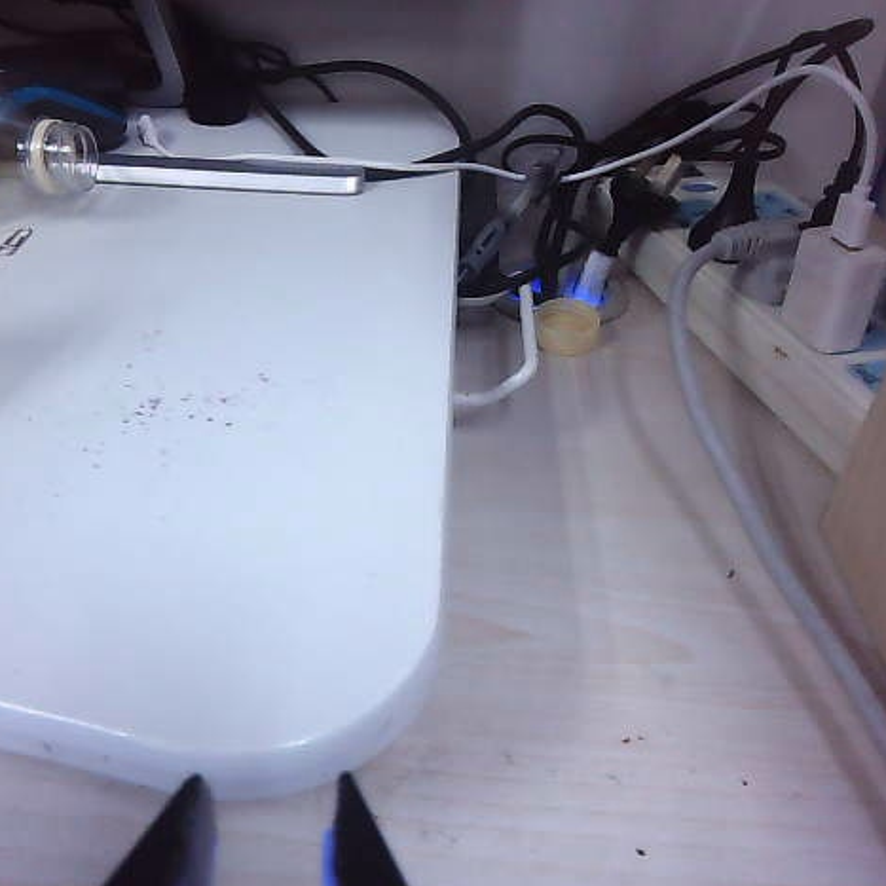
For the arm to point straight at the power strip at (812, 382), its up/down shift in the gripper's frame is 7.7 centimeters down.
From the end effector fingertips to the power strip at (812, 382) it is 32.2 centimeters.
